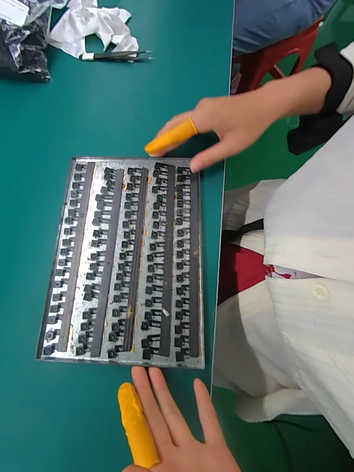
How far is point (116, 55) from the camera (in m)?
0.347
